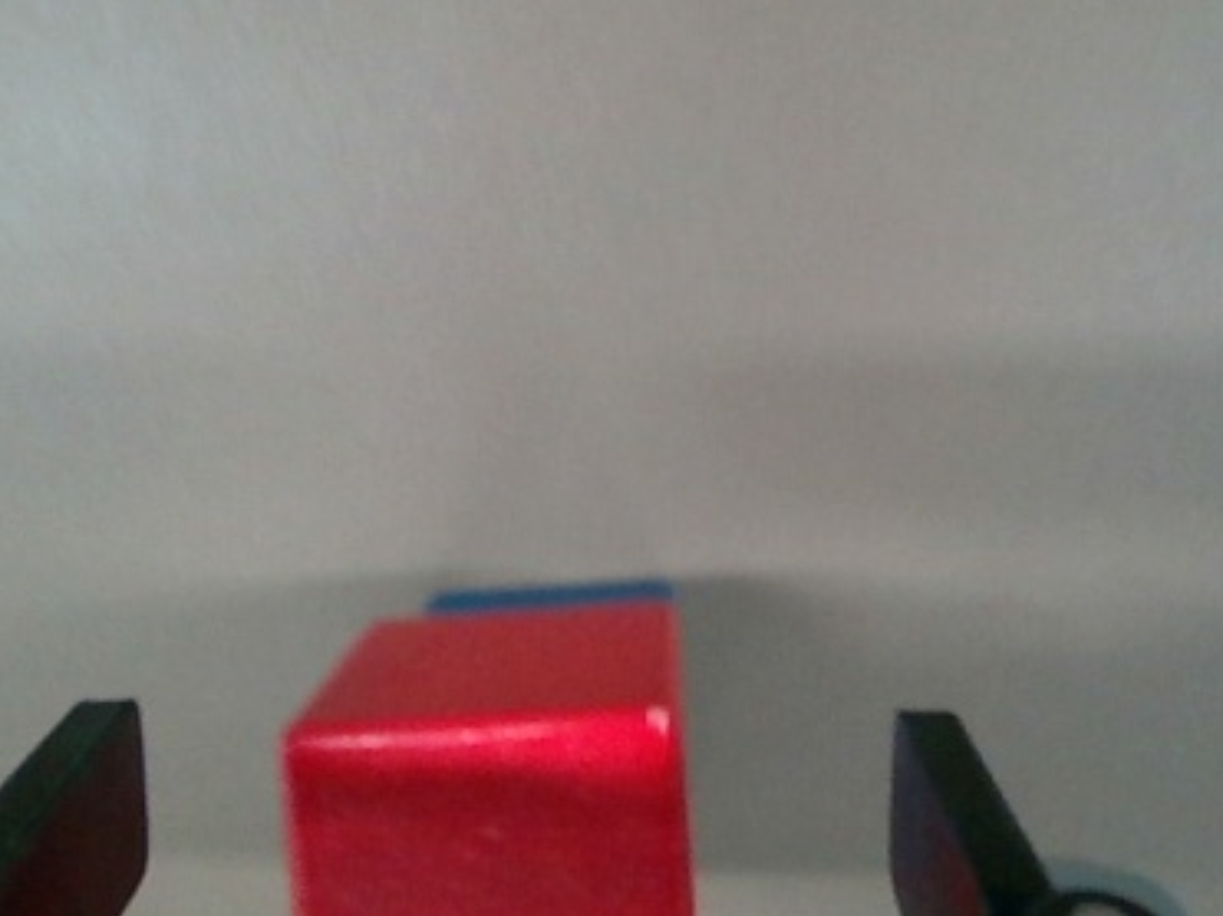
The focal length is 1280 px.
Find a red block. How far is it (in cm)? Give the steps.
Pixel: (499, 874)
Opposite edges: (289, 846), (687, 822)
Size in pixels = sqrt((687 - 289)^2 + (846 - 822)^2) = 399 px
Actual size: about 5.2 cm
Distance from the camera = focal length * actual size / size in pixels = 1280 * 5.2 / 399 = 16.7 cm
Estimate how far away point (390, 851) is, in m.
0.165
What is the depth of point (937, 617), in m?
0.248
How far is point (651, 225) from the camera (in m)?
0.248
